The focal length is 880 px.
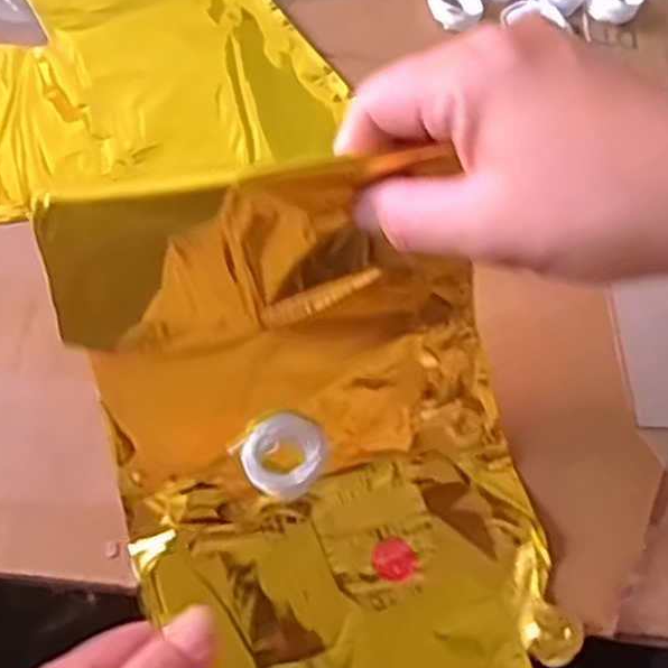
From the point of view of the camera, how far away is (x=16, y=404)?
0.353 metres

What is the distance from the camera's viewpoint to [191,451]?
12.69 inches

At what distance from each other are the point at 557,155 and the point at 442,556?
0.557 feet

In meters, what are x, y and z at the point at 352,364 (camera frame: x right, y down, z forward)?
(0.007, 0.010, 0.325)

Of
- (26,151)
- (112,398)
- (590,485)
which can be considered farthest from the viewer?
(26,151)

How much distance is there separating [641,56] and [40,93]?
29.9cm

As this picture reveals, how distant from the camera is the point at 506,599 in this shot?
1.085 feet

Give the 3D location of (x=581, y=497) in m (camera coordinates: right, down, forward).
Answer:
(0.095, 0.062, 0.350)

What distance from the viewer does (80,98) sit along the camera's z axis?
40.2 centimetres

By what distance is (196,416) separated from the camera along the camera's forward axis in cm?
31.8

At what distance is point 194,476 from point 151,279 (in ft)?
0.270

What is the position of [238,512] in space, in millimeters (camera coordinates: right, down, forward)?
(-36, 65, 330)

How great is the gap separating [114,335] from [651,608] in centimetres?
22.2

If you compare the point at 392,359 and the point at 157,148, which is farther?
the point at 157,148

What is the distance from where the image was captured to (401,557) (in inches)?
13.02

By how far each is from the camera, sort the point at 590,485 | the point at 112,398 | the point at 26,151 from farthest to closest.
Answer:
the point at 26,151 → the point at 590,485 → the point at 112,398

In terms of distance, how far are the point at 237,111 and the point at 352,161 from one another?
0.149 m

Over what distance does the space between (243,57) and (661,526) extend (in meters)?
0.275

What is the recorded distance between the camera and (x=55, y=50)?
40.9cm

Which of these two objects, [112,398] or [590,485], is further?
[590,485]

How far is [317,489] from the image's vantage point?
335 millimetres

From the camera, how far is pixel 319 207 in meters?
0.277

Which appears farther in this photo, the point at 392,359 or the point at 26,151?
the point at 26,151
